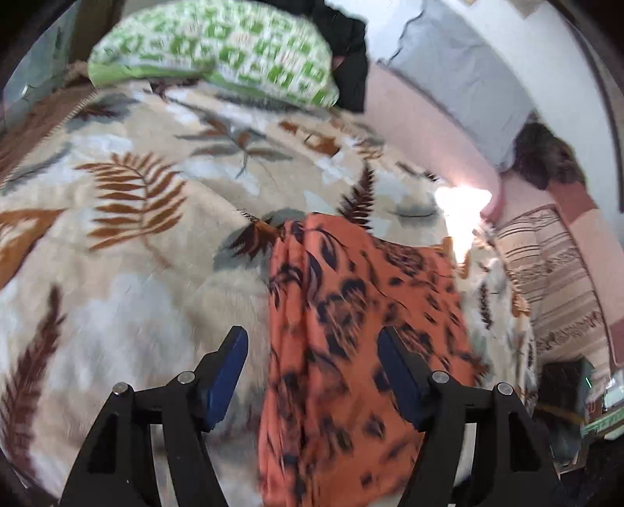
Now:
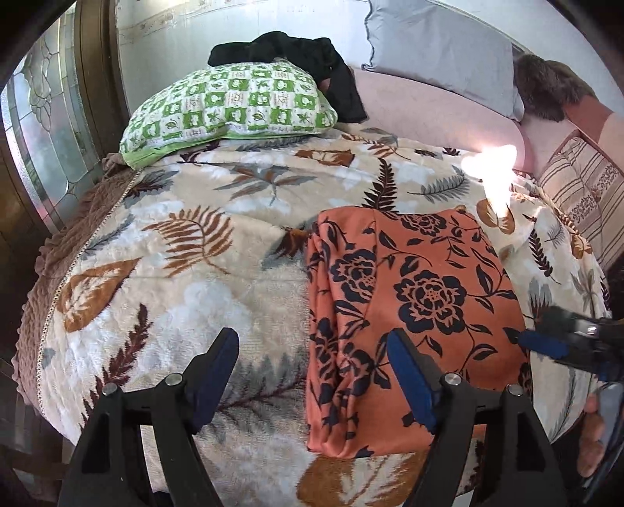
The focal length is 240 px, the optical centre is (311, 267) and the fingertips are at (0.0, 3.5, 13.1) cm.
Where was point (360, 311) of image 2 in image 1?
[338, 369]
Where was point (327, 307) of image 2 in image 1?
[297, 348]
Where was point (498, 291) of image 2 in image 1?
[459, 352]
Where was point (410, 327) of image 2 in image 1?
[382, 388]
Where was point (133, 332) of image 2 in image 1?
[43, 325]
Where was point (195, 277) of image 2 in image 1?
[127, 262]
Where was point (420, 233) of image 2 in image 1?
[401, 272]
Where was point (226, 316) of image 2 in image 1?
[163, 332]
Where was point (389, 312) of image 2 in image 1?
[366, 375]
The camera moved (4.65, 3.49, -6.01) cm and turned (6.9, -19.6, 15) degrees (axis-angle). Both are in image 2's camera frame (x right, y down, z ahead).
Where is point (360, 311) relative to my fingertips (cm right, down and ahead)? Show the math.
Same point in image 1: (338, 369)
Lens distortion: small
Corrected for the turn = (338, 369) rotated by (-6.9, 19.6, -15) degrees = (469, 397)
Disparity in x = 469 - 360 = 109 px
Pixels from centre = 469 - 311 = 158 px
Depth = (focal length × move right - pixels from centre × move ahead) / disparity = (240 × 4.65 - 158 × (-6.01)) / 109 = (1116 - (-949.58)) / 109 = 2065.58 / 109 = 19.0 cm
Right of the camera ≈ 4.0 cm
Down from the camera ≈ 3.6 cm
From the fingertips = (right, down, depth) - fingertips = (4.0, 3.6, 19.0) - (0.0, 3.5, 13.1) = (4.0, 0.1, 5.9) cm
Would the fingertips close on that exact spot? no
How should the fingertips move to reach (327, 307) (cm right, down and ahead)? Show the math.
Same point in image 1: (297, 348)
Lens distortion: small
Corrected for the turn = (297, 348) rotated by (-6.9, 19.6, -15) degrees = (410, 377)
Disparity in x = 410 - 327 = 83 px
Pixels from centre = 410 - 311 = 99 px
Depth = (focal length × move right - pixels from centre × move ahead) / disparity = (240 × 4.65 - 99 × (-6.01)) / 83 = (1116 - (-594.99)) / 83 = 1710.99 / 83 = 20.6 cm
Right of the camera = (x - centre x) × depth / focal length = (327 - 311) × 20.6 / 240 = 1.4 cm
Down from the camera = (y - centre y) × depth / focal length = (307 - 267) × 20.6 / 240 = 3.4 cm
From the fingertips = (right, down, depth) - fingertips = (1.4, 3.4, 20.6) - (0.0, 3.5, 13.1) = (1.4, -0.1, 7.5) cm
Would the fingertips close on that exact spot? no
